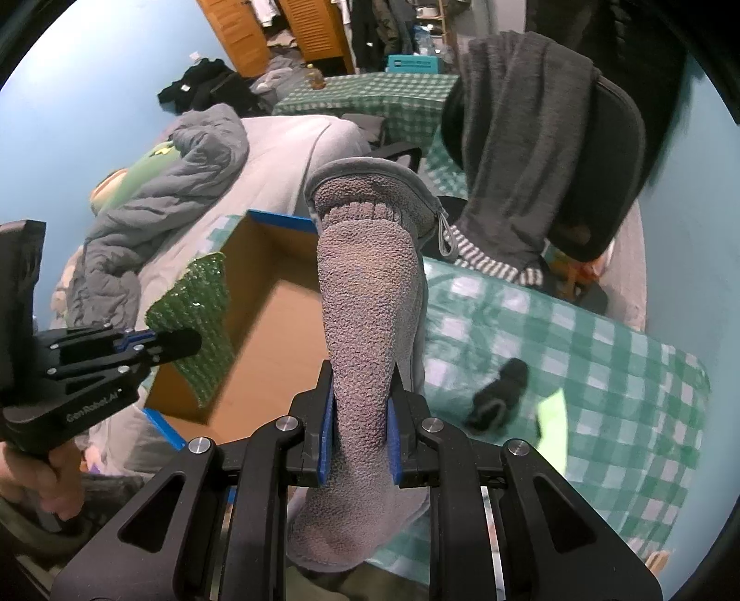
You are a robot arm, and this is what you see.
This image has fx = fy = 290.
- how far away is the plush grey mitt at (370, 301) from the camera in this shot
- 106 mm
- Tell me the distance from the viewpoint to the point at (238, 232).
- 359 mm
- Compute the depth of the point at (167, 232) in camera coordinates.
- 1035 mm
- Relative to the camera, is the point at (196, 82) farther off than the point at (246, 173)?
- yes
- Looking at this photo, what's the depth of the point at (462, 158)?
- 589 mm
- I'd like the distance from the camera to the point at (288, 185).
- 959 mm
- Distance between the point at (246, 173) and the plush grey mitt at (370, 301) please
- 1175 mm
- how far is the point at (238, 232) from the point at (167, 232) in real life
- 982 mm
